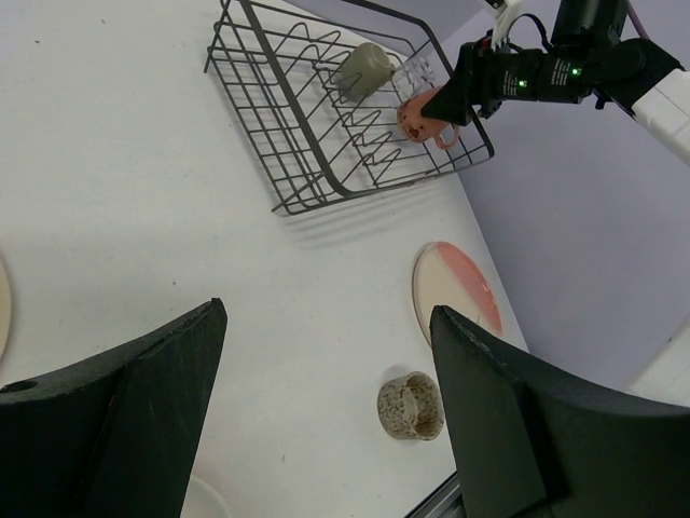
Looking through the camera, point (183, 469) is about 4.5 inches away.
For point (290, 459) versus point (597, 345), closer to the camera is point (290, 459).
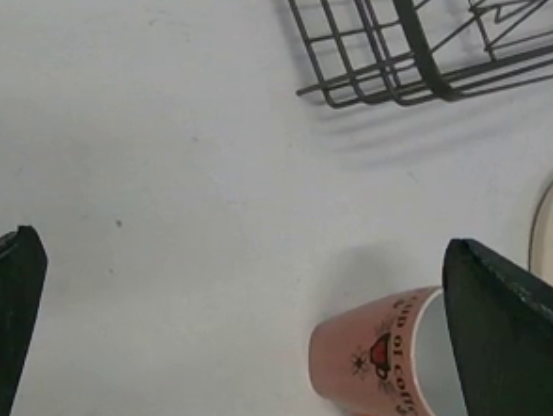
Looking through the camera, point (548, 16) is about 24.6 inches away.
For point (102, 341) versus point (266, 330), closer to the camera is point (102, 341).
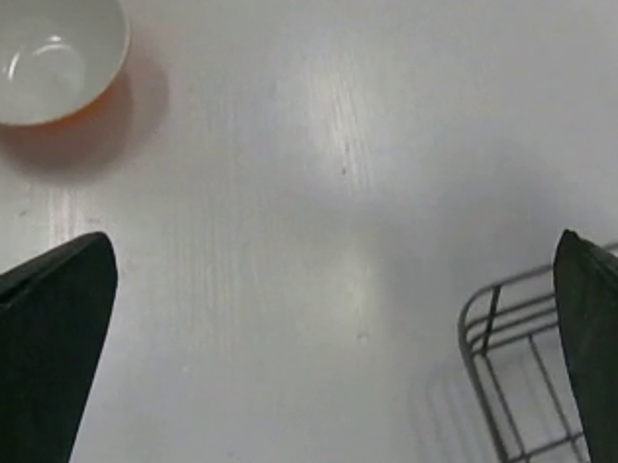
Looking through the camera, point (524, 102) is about 20.5 inches away.
